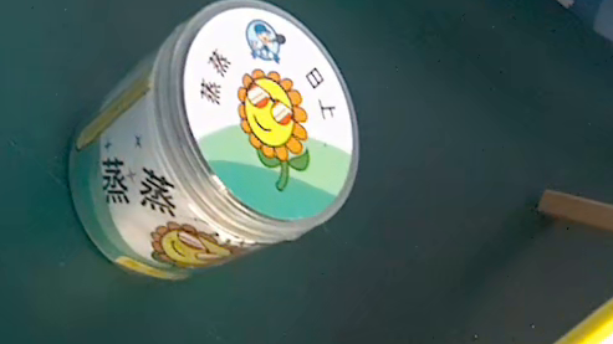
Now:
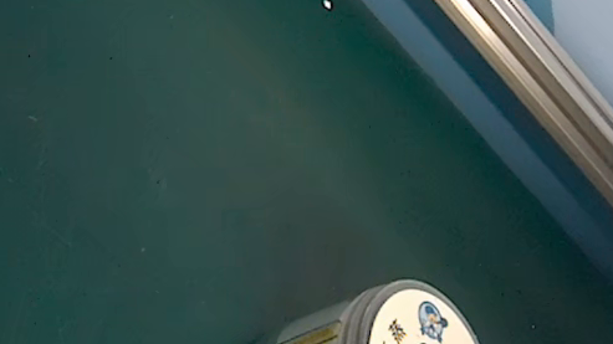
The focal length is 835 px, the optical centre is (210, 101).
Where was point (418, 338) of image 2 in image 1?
[248, 65]
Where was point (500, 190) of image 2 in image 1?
out of view
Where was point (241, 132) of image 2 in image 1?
out of view
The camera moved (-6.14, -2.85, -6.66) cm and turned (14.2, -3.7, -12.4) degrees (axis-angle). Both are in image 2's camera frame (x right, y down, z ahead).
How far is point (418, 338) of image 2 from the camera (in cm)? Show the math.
In image 1: (248, 65)
Lens distortion: small, but non-square pixels can throw off triangulation
Depth by eye ≈ 35.3 cm
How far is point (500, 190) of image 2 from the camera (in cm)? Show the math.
In image 1: out of view, so can't triangulate
Depth by eye ≈ 58.8 cm
